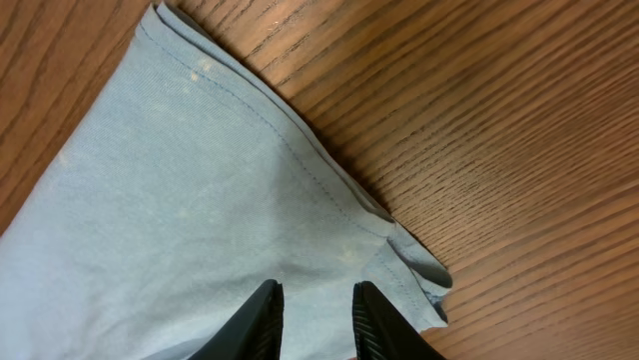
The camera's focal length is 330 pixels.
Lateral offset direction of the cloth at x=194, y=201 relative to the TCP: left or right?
Left, that's it.

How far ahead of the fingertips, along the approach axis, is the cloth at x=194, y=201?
That'd be 8.2 cm.

